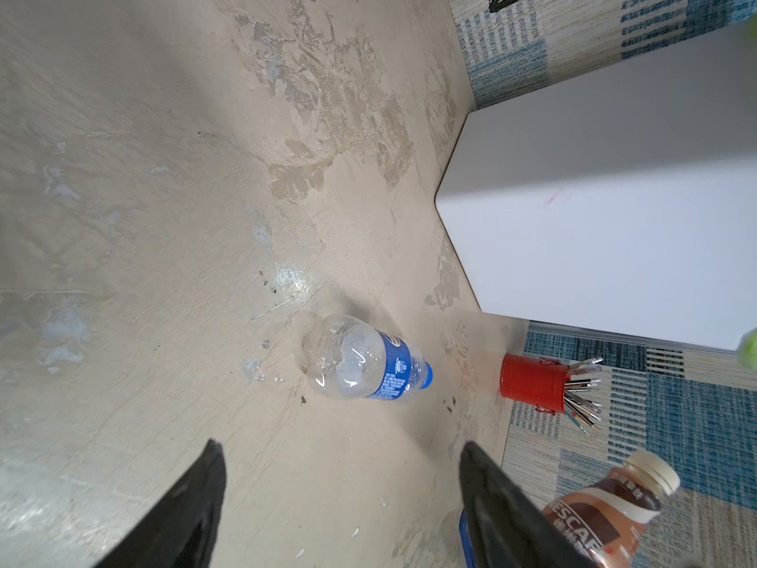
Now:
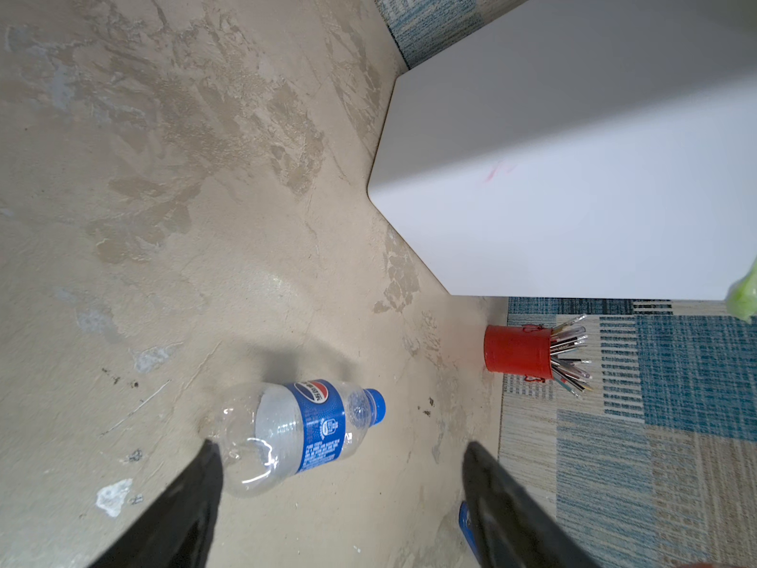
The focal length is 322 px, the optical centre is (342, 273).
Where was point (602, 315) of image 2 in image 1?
[616, 367]
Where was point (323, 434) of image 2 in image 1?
[397, 369]
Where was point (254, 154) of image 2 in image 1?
[367, 146]
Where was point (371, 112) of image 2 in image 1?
[447, 136]
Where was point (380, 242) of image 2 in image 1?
[437, 245]
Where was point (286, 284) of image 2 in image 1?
[371, 254]
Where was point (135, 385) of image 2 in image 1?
[274, 291]
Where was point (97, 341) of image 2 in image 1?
[260, 249]
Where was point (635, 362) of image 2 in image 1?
[643, 416]
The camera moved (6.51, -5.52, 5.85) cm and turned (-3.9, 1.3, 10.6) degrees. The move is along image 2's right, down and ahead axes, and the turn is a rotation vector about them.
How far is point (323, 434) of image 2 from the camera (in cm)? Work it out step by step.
In image 1: (397, 369)
Lens distortion: small, but non-square pixels can throw off triangulation
Estimated depth ≈ 22.2 cm
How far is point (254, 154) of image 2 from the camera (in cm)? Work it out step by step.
In image 1: (367, 146)
Lens distortion: small, but non-square pixels can throw off triangulation
Estimated depth ≈ 26.0 cm
